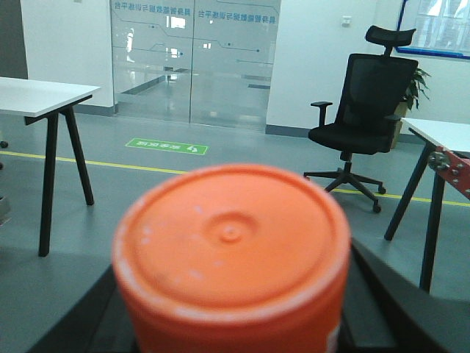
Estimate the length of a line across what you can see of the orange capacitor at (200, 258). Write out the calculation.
Real size: about 4.8 cm
Edges: (112, 258), (349, 258)
Apparent size = 349 - 112 = 237 px
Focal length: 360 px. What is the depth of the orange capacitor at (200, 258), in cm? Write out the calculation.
Distance = focal length * real size / apparent size = 360 * 4.8 / 237 = 7.3 cm
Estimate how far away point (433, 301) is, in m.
0.078
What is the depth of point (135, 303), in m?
0.069
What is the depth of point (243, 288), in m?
0.068
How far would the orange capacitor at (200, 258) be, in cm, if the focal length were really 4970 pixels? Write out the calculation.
Distance = focal length * real size / apparent size = 4970 * 4.8 / 237 = 100.7 cm
